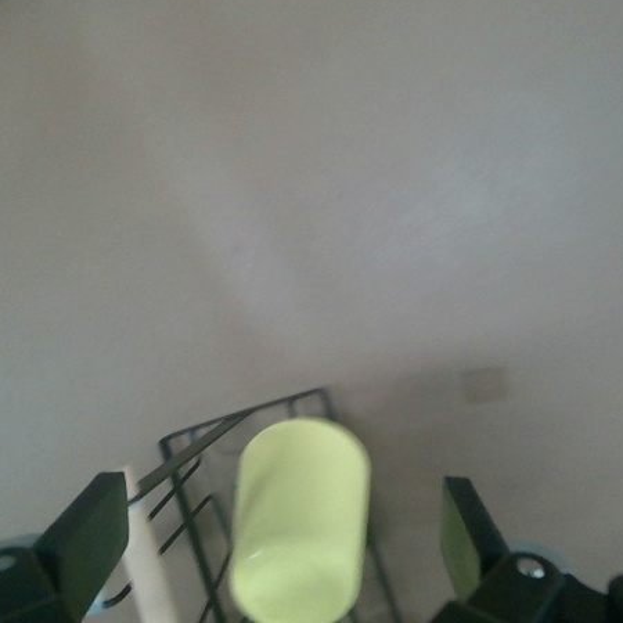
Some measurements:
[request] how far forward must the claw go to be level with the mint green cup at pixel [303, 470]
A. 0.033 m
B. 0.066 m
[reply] B
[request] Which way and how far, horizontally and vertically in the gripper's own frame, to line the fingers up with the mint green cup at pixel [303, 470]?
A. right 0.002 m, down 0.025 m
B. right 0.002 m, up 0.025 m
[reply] A
